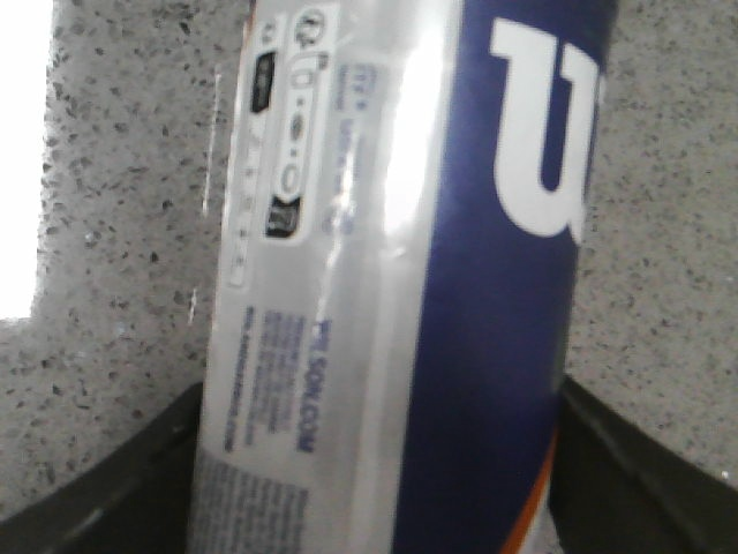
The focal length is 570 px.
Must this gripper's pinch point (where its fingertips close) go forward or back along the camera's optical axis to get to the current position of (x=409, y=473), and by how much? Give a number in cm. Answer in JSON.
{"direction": "back", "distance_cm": 4.6}

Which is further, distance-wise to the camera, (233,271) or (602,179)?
(602,179)

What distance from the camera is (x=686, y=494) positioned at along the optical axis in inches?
2.81

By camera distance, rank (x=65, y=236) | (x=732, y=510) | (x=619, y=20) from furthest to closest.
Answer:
1. (x=619, y=20)
2. (x=65, y=236)
3. (x=732, y=510)

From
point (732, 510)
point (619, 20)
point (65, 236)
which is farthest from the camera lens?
point (619, 20)

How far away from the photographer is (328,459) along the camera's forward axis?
2.71 inches

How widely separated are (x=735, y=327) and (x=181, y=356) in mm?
195

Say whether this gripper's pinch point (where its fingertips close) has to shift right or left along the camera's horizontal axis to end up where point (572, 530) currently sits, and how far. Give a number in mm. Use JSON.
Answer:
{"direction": "right", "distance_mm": 32}

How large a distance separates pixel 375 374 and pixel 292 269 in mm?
17

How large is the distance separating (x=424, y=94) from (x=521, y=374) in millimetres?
39

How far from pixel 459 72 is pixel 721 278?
7.25 inches

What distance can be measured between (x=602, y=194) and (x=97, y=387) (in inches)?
6.31

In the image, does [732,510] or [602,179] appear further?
[602,179]

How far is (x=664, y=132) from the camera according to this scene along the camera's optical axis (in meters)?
0.196

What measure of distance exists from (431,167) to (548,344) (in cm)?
3.1

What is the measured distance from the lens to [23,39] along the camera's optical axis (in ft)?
0.425

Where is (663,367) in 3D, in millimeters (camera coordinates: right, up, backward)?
(104, -36, -200)

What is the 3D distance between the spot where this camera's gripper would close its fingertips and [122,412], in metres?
0.067

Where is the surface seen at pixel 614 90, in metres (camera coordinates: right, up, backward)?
(0.082, 0.057, -0.188)

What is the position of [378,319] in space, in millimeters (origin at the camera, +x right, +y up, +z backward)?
(2, -7, -69)

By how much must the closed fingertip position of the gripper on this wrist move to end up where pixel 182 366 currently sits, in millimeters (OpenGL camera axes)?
(-49, 6, -28)

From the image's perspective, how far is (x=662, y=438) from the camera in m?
0.202

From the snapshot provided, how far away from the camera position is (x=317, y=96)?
70 millimetres

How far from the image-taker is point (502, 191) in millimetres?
73

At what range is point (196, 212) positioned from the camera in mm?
144

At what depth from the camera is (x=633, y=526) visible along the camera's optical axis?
77 millimetres
